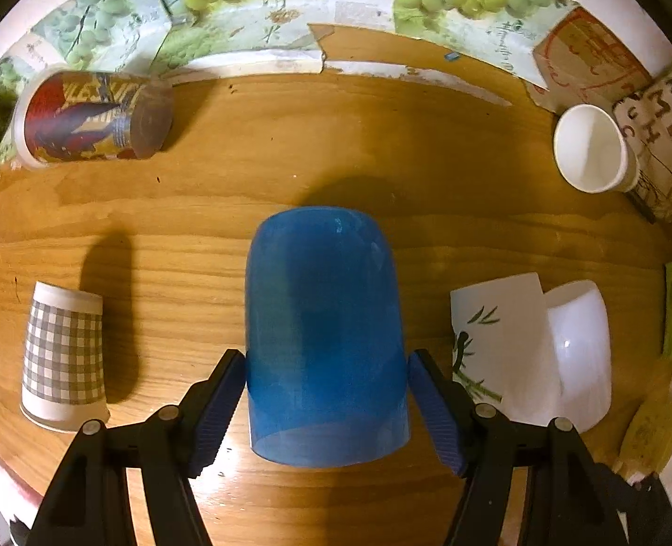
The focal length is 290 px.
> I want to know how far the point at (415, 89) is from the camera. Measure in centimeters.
~17.4 cm.
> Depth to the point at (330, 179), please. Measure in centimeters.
~16.6 cm.
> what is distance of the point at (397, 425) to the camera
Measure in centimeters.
~9.7 cm.
